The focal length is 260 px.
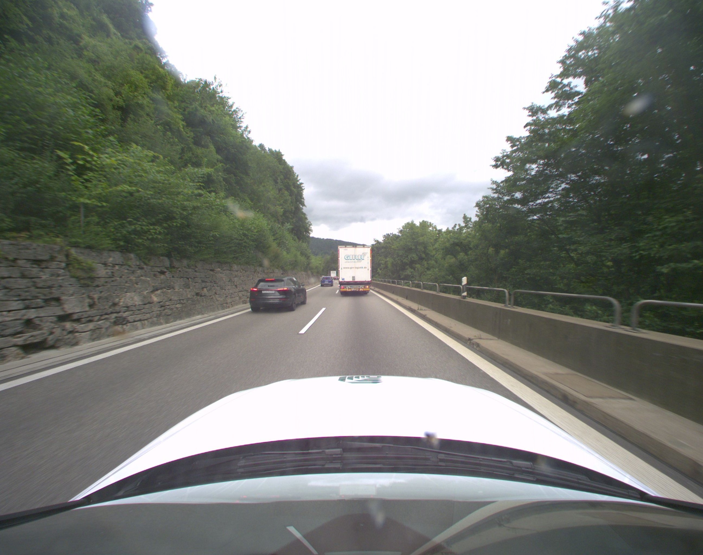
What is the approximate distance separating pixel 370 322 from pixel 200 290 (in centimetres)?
722

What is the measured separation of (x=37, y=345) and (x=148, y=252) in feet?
12.1

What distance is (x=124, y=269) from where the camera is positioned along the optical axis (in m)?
7.50

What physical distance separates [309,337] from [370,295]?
14.9 meters

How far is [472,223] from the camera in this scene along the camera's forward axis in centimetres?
2242

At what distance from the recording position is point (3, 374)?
4249mm

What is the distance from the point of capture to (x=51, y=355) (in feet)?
16.9

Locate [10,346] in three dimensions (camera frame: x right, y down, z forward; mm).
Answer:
(-6161, 1246, 4686)

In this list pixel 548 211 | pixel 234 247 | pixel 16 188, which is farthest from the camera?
pixel 234 247

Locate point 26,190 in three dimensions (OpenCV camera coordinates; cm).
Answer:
(-713, -183, 570)

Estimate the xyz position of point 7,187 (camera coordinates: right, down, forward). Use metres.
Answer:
(-7.28, -1.83, 5.49)

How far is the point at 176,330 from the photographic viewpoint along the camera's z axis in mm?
7771

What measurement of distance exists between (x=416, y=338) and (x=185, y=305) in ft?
27.6

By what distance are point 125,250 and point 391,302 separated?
11.9 metres

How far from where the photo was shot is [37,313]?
521 centimetres

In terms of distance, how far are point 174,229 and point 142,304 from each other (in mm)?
3534

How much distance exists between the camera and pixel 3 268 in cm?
492

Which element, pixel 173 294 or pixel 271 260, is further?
pixel 271 260

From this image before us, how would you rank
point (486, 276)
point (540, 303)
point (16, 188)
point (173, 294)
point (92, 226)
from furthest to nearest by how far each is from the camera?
1. point (486, 276)
2. point (540, 303)
3. point (173, 294)
4. point (92, 226)
5. point (16, 188)

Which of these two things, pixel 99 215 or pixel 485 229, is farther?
pixel 485 229

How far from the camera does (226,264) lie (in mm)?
13884

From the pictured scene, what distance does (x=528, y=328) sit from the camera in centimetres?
490

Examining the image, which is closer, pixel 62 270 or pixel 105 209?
pixel 62 270
